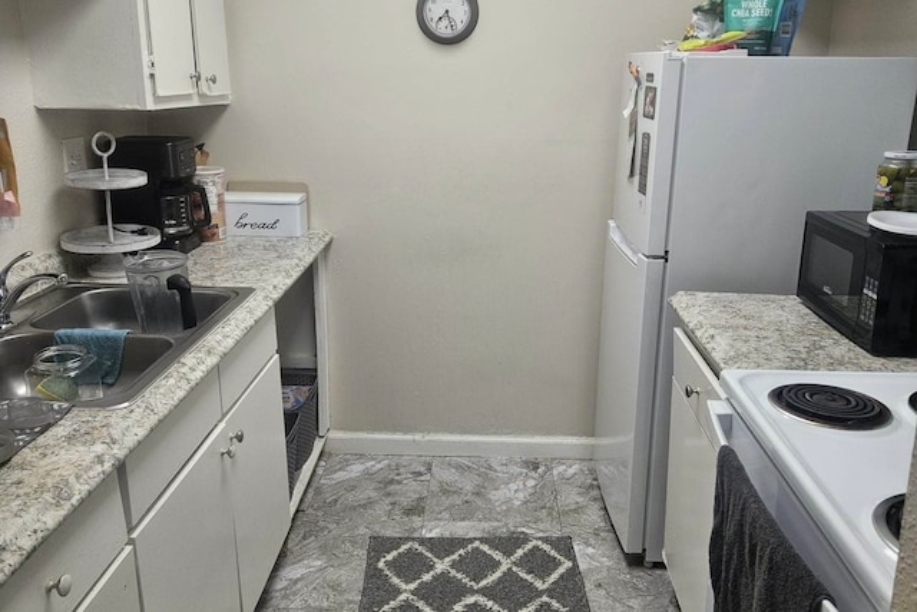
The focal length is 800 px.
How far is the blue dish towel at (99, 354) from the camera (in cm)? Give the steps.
Opposite edges: (54, 333), (129, 333)
Real size: about 16.2 cm
Apparent size = 129 - 54 = 75 px
Depth = focal length * real size / apparent size = 800 * 16.2 / 75 = 172.8 cm
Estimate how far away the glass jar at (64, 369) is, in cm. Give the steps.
Opposite edges: (26, 380), (102, 381)
Real size: about 14.9 cm
Apparent size = sqrt((102 - 26)^2 + (381 - 380)^2) = 76 px
Depth = focal length * real size / apparent size = 800 * 14.9 / 76 = 156.8 cm
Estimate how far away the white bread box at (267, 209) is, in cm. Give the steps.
Opposite edges: (224, 209), (309, 209)
Real size: about 29.5 cm
Apparent size = 309 - 224 = 85 px
Depth = focal length * real size / apparent size = 800 * 29.5 / 85 = 277.6 cm
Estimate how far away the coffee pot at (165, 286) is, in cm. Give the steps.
Opposite edges: (160, 249), (160, 333)
Real size: about 20.7 cm
Apparent size = 333 - 249 = 84 px
Depth = focal length * real size / apparent size = 800 * 20.7 / 84 = 197.1 cm
